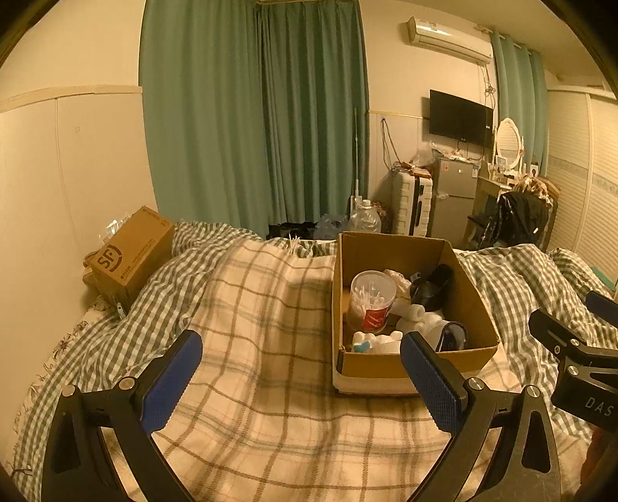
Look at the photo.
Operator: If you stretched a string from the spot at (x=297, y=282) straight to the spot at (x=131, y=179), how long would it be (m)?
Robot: 0.574
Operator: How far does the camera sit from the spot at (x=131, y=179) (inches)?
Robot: 21.3
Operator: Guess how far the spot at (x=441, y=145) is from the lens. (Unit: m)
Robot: 1.872
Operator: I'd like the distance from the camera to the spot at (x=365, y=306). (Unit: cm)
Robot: 29.4
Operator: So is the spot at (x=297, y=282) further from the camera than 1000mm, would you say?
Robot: No
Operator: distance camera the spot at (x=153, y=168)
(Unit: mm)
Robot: 664
